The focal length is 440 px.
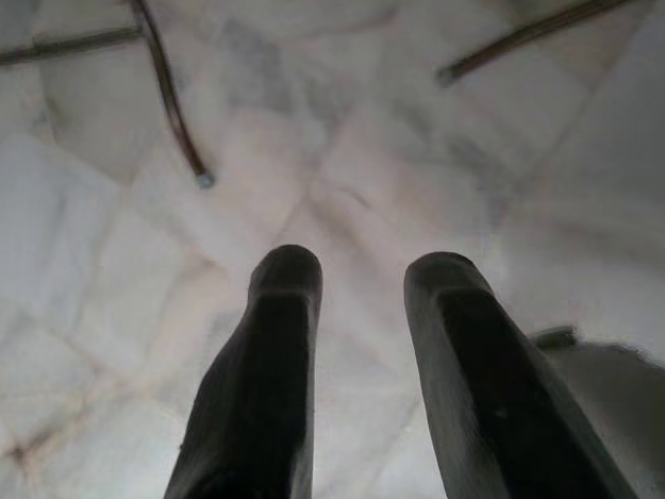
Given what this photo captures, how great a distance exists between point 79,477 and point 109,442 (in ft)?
0.274

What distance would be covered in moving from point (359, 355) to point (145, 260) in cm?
38.5

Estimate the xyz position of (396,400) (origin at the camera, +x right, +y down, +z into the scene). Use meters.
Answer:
(0.094, 0.223, 0.639)

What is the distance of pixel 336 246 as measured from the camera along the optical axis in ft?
2.166

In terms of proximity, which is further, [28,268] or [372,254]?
[28,268]

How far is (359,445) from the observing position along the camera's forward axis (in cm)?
64.8

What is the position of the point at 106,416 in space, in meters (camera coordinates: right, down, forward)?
(-0.380, 0.281, 0.729)

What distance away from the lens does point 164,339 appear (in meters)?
0.710

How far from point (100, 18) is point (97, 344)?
575 millimetres

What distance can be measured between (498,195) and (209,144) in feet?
1.500

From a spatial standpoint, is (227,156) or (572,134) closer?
(572,134)

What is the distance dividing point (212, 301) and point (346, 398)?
0.847 feet

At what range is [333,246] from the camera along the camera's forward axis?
2.168 feet

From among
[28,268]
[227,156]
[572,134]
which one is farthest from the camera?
[28,268]

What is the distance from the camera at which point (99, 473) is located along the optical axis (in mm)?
730

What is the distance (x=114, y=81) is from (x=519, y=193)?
2.339 ft

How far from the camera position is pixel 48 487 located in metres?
0.745

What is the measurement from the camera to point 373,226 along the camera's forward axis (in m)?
0.651

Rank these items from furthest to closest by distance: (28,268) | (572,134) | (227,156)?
1. (28,268)
2. (227,156)
3. (572,134)

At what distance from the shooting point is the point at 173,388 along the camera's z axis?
707 mm

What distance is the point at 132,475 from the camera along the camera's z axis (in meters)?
0.720

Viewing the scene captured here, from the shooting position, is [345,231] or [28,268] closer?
[345,231]

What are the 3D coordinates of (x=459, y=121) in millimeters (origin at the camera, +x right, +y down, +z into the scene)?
(187, -188, 642)
